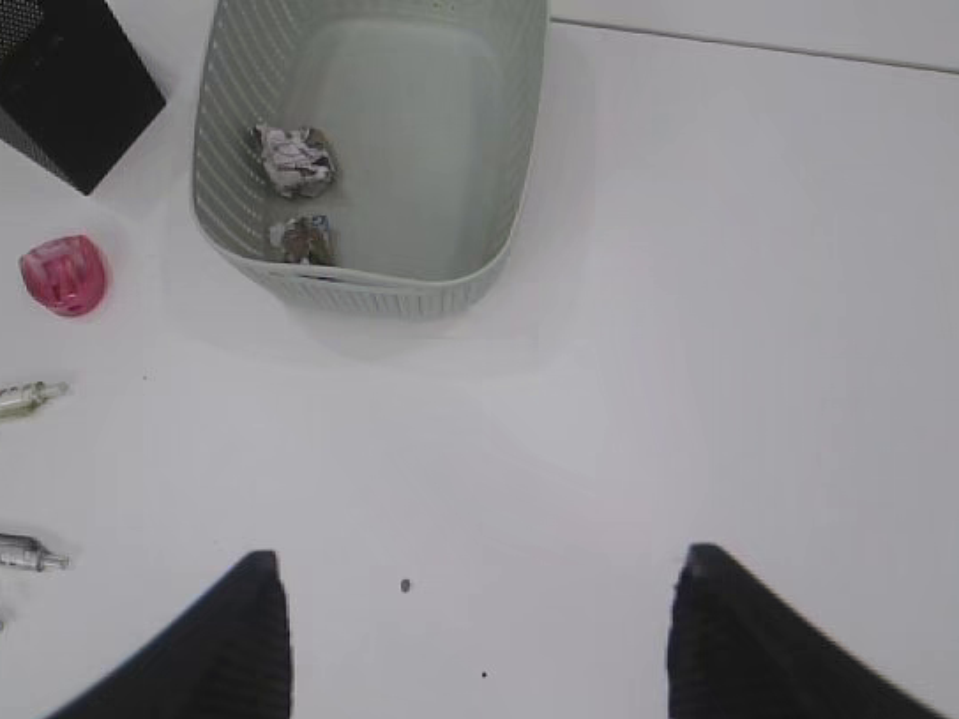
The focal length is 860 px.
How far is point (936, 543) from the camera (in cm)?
45.1
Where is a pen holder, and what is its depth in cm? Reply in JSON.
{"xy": [48, 71], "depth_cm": 40.9}
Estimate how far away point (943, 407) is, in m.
0.467
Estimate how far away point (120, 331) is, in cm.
46.9
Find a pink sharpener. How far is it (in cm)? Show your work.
Location: (64, 269)
Opposite edges: (54, 240), (79, 315)
Apparent size = sqrt((79 - 54)^2 + (315 - 240)^2) = 79 px
Real size: about 4.2 cm
Depth = focal length * real size / apparent size = 860 * 4.2 / 79 = 45.7 cm
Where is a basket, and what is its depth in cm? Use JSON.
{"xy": [421, 92], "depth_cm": 50.2}
